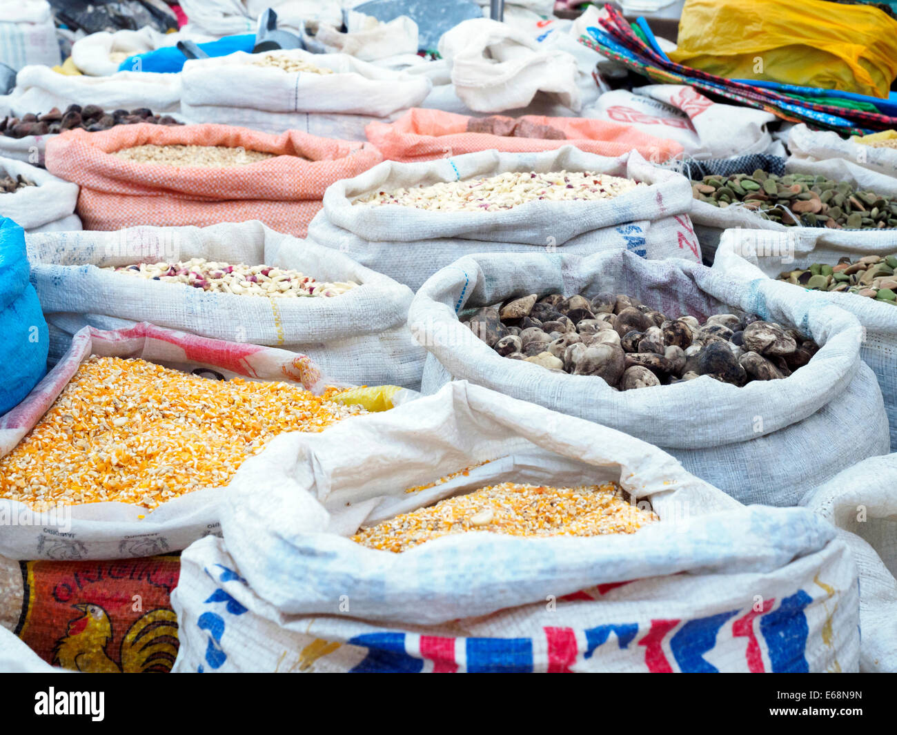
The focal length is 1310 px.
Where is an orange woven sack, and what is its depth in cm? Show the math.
Pixel: (203, 185)
Endpoints: (50, 170), (380, 159)
Apparent span = sqrt((380 - 50)**2 + (170 - 159)**2) = 330 px
True span ~ 48.3 cm
Distance = focal length * true span / apparent span = 1310 * 48.3 / 330 = 191.7 cm
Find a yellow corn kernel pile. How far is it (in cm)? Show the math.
Pixel: (513, 514)
Endpoints: (352, 538), (655, 514)
Apparent span = sqrt((655 - 352)**2 + (538 - 514)**2) = 304 px
True span ~ 28.6 cm
Distance = focal length * true span / apparent span = 1310 * 28.6 / 304 = 123.2 cm
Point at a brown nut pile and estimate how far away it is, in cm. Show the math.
Pixel: (639, 341)
Endpoints: (466, 322), (808, 357)
Apparent span = sqrt((808 - 466)**2 + (357 - 322)**2) = 344 px
True span ~ 38.5 cm
Distance = focal length * true span / apparent span = 1310 * 38.5 / 344 = 146.6 cm
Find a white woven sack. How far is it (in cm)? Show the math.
Pixel: (499, 575)
Endpoints: (193, 549), (855, 575)
Apparent span = sqrt((855 - 193)**2 + (575 - 549)**2) = 663 px
True span ~ 55.7 cm
Distance = focal length * true span / apparent span = 1310 * 55.7 / 663 = 110.1 cm
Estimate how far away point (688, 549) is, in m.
1.089
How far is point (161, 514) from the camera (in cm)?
125.1
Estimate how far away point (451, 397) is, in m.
1.284
